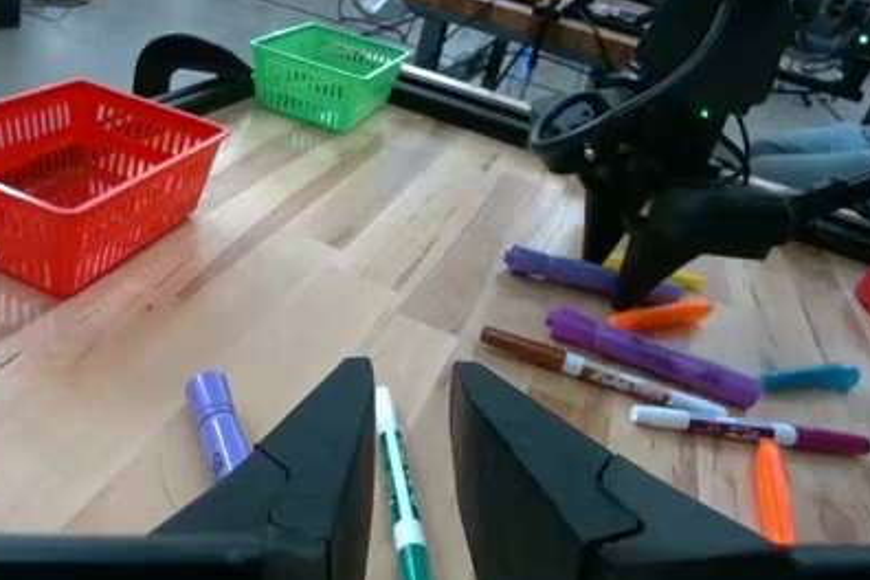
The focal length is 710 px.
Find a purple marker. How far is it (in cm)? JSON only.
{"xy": [636, 352], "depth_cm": 41.5}
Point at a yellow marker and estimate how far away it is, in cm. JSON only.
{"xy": [699, 282], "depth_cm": 53.9}
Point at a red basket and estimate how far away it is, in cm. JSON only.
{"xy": [51, 176], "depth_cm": 44.5}
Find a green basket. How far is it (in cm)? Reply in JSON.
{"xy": [324, 69], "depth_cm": 62.6}
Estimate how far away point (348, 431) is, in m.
0.078
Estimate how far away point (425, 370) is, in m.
0.368
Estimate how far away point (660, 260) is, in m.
0.429
